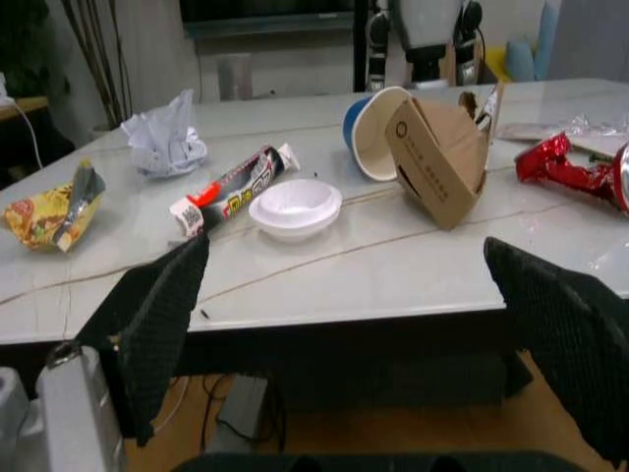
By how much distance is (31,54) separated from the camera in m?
2.22

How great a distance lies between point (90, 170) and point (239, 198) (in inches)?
6.39

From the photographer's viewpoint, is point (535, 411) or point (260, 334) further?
point (535, 411)

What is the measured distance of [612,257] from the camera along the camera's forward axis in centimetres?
25.8

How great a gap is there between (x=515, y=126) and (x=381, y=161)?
31.6 centimetres

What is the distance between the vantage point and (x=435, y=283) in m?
0.25

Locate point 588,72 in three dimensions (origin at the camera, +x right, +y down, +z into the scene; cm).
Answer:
(123.0, -54.7, 141.4)

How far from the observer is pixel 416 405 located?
1114 millimetres

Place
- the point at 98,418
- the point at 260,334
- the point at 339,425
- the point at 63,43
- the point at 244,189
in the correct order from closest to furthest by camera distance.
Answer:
1. the point at 98,418
2. the point at 260,334
3. the point at 244,189
4. the point at 339,425
5. the point at 63,43

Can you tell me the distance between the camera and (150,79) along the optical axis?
8.149 ft

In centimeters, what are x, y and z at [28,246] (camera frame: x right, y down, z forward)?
(-27.1, 0.8, 29.9)

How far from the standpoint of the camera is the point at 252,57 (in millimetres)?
2464

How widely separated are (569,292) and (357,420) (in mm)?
1105

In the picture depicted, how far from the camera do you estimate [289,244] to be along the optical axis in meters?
0.30

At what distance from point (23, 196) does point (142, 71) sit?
2.41m

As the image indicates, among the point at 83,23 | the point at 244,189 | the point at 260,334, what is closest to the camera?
the point at 260,334

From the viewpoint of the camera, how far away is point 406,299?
234 millimetres

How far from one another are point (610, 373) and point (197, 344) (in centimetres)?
22.2

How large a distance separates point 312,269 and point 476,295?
126mm

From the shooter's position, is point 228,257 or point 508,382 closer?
point 228,257

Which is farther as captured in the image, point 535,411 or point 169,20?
point 169,20

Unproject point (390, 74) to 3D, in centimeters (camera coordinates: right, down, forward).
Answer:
(62.3, -97.3, 255.4)

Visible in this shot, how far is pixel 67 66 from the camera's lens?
2433 mm
